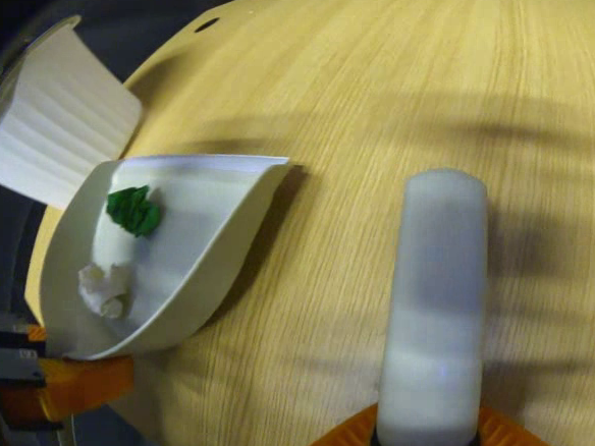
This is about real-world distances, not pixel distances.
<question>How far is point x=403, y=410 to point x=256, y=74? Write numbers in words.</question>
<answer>thirty-two centimetres</answer>
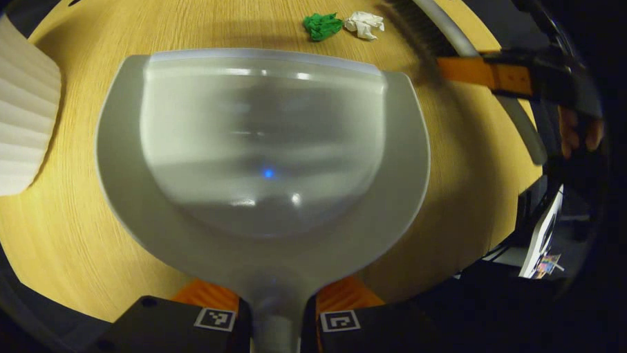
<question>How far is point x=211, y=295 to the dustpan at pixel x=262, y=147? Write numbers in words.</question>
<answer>ten centimetres</answer>
